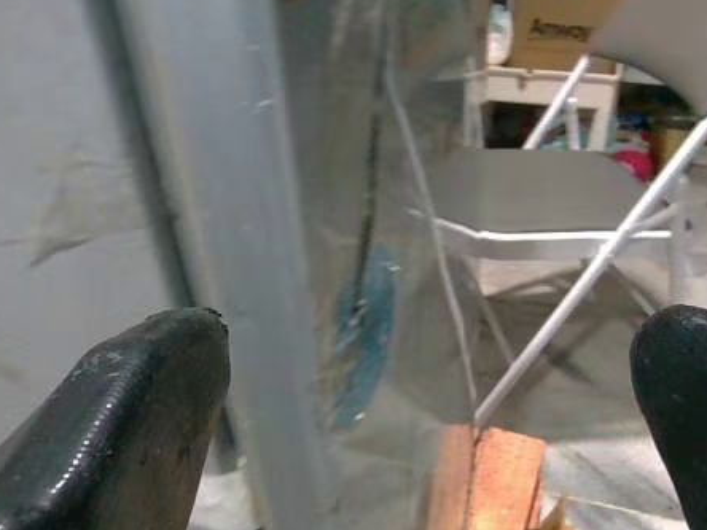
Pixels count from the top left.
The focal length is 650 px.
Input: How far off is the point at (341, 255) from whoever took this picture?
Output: 0.222 meters
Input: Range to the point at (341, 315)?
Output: 0.226 meters
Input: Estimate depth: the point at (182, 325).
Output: 0.089 meters
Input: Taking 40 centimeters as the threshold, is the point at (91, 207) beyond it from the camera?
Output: no
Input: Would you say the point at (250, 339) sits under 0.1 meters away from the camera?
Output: no
